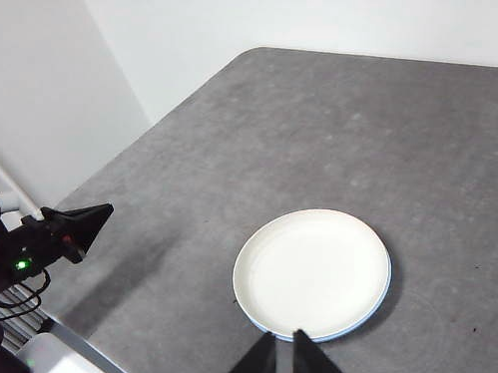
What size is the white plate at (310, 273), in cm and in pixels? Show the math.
Physical size ≈ 19.8 cm
Opposite edges: (243, 310), (380, 241)
Apparent size = √((380 − 243)² + (310 − 241)²) = 153 px
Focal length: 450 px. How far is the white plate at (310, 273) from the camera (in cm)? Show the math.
Distance from the camera = focal length × physical size ÷ apparent size = 450 × 19.8 ÷ 153 = 58.2 cm
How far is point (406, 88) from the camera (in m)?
0.832
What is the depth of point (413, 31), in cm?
85.8
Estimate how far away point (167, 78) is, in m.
1.423
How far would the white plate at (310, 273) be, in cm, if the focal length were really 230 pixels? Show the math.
Distance from the camera = focal length × physical size ÷ apparent size = 230 × 19.8 ÷ 153 = 29.8 cm
